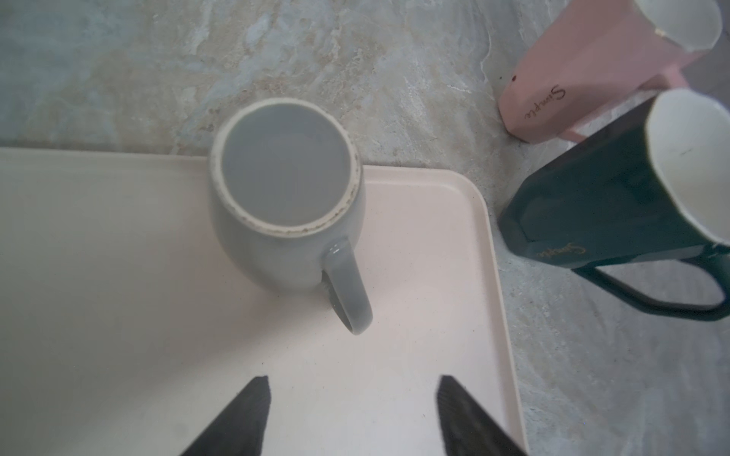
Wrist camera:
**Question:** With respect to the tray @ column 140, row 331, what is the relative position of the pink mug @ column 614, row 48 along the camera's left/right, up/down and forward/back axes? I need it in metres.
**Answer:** Right 0.297m, up 0.166m, forward 0.004m

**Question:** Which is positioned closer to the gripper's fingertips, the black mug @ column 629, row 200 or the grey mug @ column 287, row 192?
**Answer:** The grey mug

